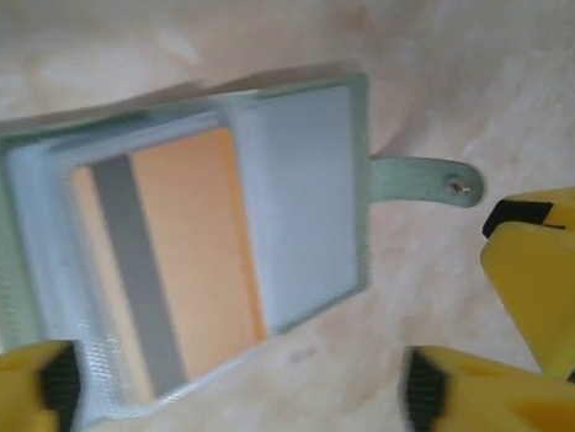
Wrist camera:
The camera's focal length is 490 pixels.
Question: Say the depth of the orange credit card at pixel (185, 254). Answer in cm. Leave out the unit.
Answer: 16.8

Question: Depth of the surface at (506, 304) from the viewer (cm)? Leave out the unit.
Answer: 14.2

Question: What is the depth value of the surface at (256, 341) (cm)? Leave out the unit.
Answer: 19.9

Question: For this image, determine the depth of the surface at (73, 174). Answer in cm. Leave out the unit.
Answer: 13.5

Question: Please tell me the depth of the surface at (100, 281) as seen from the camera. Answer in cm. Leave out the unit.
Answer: 14.9

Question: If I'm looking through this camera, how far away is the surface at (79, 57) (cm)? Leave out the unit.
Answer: 13.7

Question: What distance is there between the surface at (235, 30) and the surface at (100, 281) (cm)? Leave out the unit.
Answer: 9.8

